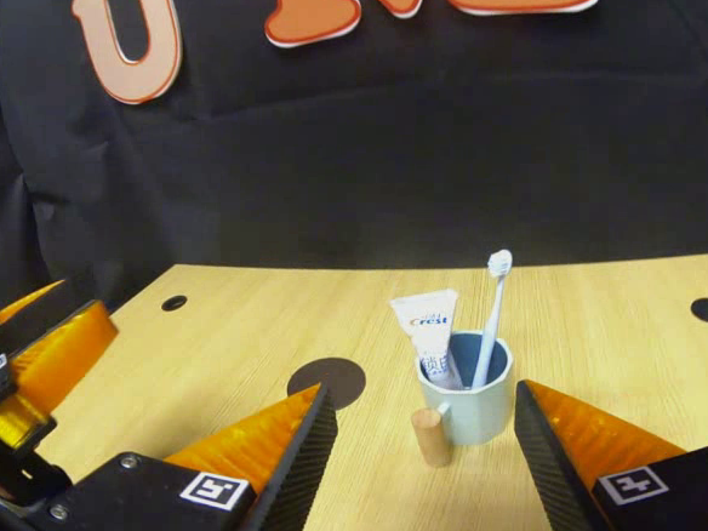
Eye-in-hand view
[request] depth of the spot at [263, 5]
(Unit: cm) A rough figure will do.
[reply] About 38 centimetres from the camera.
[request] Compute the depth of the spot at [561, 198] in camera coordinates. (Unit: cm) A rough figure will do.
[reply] Looks like 48 centimetres.
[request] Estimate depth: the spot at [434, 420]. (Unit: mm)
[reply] The spot at [434, 420] sits about 274 millimetres away.
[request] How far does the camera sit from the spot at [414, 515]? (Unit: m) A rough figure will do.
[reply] Around 0.28 metres.
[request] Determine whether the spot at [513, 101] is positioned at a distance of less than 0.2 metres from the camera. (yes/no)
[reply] No
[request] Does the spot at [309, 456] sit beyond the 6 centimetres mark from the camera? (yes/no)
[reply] Yes
